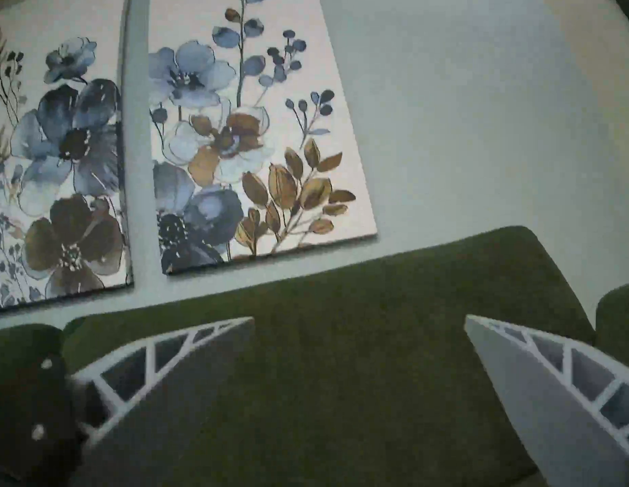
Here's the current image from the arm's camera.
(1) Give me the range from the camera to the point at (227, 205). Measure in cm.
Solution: 95.3 cm.
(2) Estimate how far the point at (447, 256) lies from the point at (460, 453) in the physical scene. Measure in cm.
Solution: 34.9 cm.
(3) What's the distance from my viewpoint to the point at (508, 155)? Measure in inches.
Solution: 43.5 in.
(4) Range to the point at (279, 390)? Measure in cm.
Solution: 48.9 cm.
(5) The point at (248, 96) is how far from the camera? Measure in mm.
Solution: 1022 mm.
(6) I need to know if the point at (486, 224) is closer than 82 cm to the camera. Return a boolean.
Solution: False
